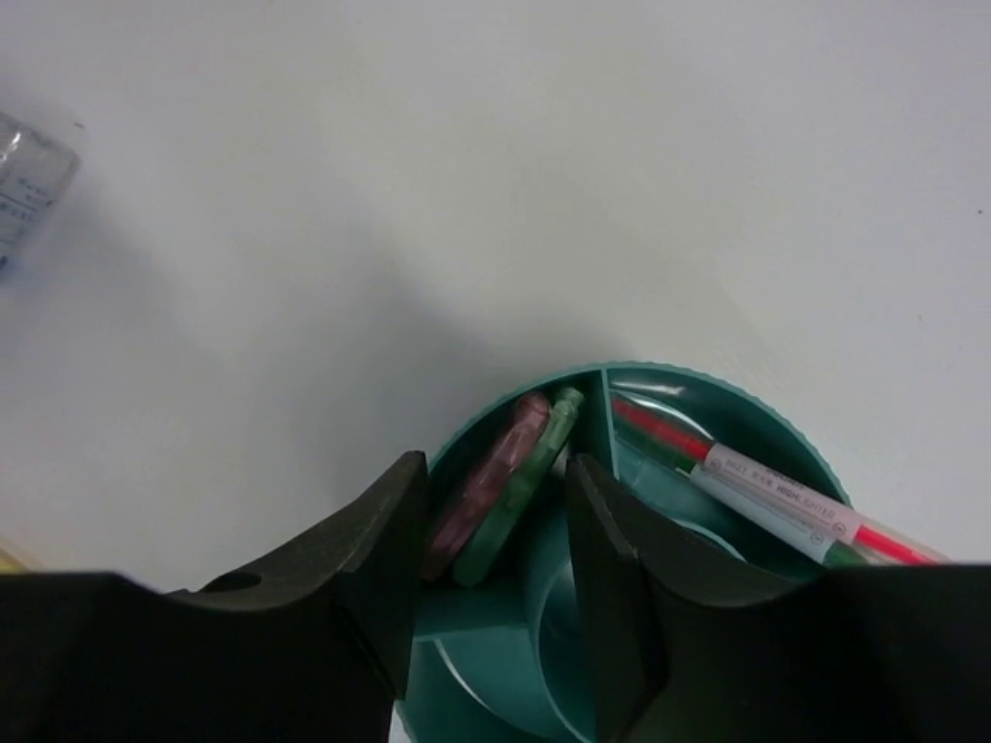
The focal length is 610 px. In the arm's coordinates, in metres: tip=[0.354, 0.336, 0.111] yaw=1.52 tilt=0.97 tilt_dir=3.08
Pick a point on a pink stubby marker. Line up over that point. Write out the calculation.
Pink stubby marker: at (511, 449)
Where the gripper would land: (494, 464)
Error right in the image ≈ 0.006 m
Error up in the image ≈ 0.005 m
Image right, in the arm's axes = (cos(yaw), sin(yaw)) = (cos(1.52), sin(1.52)) = (0.051, 0.999)
Image up, in the arm's axes = (-sin(yaw), cos(yaw)) = (-0.999, 0.051)
Move = error right × image right + error up × image up = 0.006 × (0.051, 0.999) + 0.005 × (-0.999, 0.051) = (-0.005, 0.006) m
New position = tip + move = (0.354, 0.336) + (-0.005, 0.006) = (0.349, 0.342) m
Distance to move = √((-0.005)² + 0.006²) = 0.008 m
Lined up before the move (within 0.02 m)? 0.008 < 0.02, so yes
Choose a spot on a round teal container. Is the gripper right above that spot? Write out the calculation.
Round teal container: at (497, 669)
Where the gripper would land: (494, 464)
Error right in the image ≈ 0.002 m
Error up in the image ≈ -0.081 m
Image right, in the arm's axes = (cos(yaw), sin(yaw)) = (cos(1.52), sin(1.52)) = (0.051, 0.999)
Image up, in the arm's axes = (-sin(yaw), cos(yaw)) = (-0.999, 0.051)
Move = error right × image right + error up × image up = 0.002 × (0.051, 0.999) + (-0.081) × (-0.999, 0.051) = (0.081, -0.002) m
New position = tip + move = (0.354, 0.336) + (0.081, -0.002) = (0.435, 0.334) m
Distance to move = √(0.081² + (-0.002)²) = 0.081 m
Lined up (within 0.02 m)? 0.081 ≥ 0.02, so no
